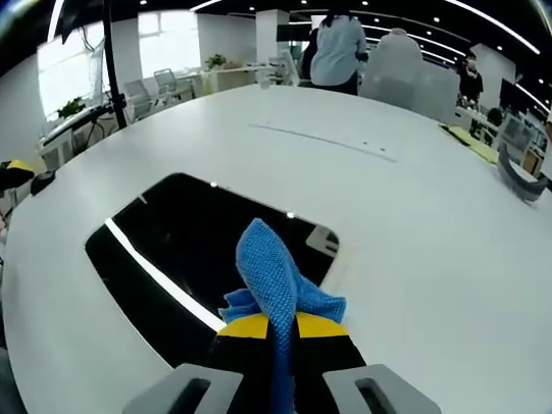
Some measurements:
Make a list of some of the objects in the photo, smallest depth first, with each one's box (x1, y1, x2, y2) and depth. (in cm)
1. black glass panel: [86, 174, 339, 367], 19.0 cm
2. office chair: [281, 50, 301, 87], 193.4 cm
3. office chair: [124, 80, 154, 122], 207.9 cm
4. office chair: [154, 68, 178, 95], 302.6 cm
5. green potted plant: [205, 54, 228, 70], 328.1 cm

